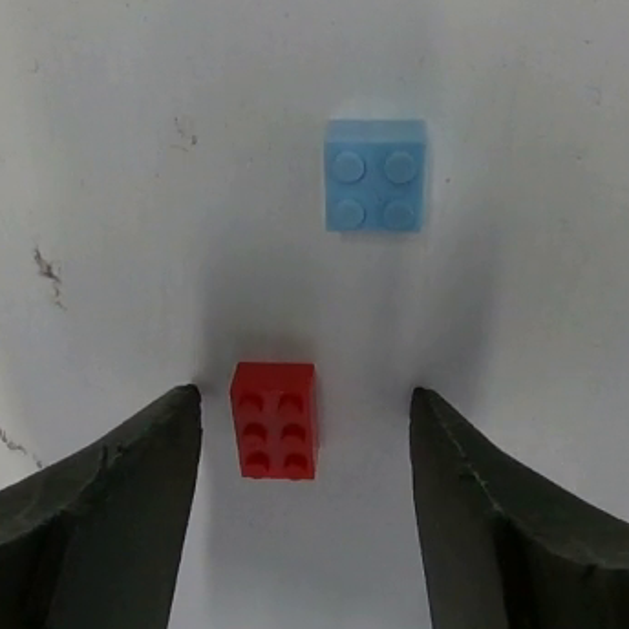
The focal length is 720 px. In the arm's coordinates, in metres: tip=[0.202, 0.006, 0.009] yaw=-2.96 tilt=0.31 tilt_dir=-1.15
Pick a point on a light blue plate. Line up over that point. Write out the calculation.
Light blue plate: at (377, 174)
Where the gripper would land: (301, 404)
Gap right in the image ≈ 0.015 m
Gap up in the image ≈ 0.052 m
Image right, in the arm's axes = (cos(yaw), sin(yaw)) = (cos(-2.96), sin(-2.96)) = (-0.984, -0.181)
Image up, in the arm's axes = (-sin(yaw), cos(yaw)) = (0.181, -0.984)
Move = gap right · image right + gap up · image up = 0.015 · (-0.984, -0.181) + 0.052 · (0.181, -0.984) = (-0.005, -0.054) m
New position = tip + move = (0.202, 0.006) + (-0.005, -0.054) = (0.197, -0.048) m
Length of the move = √((-0.005)² + (-0.054)²) = 0.054 m
Already lined up (within 0.02 m)? 0.054 ≥ 0.02, so no
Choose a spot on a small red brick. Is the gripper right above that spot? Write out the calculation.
Small red brick: at (273, 421)
Where the gripper would land: (301, 404)
Gap right in the image ≈ -0.004 m
Gap up in the image ≈ 0.000 m
Image right, in the arm's axes = (cos(yaw), sin(yaw)) = (cos(-2.96), sin(-2.96)) = (-0.984, -0.181)
Image up, in the arm's axes = (-sin(yaw), cos(yaw)) = (0.181, -0.984)
Move = gap right · image right + gap up · image up = -0.004 · (-0.984, -0.181) + 0.000 · (0.181, -0.984) = (0.004, 0.001) m
New position = tip + move = (0.202, 0.006) + (0.004, 0.001) = (0.206, 0.007) m
Length of the move = √(0.004² + 0.001²) = 0.004 m
Lined up (within 0.02 m)? 0.004 < 0.02, so yes
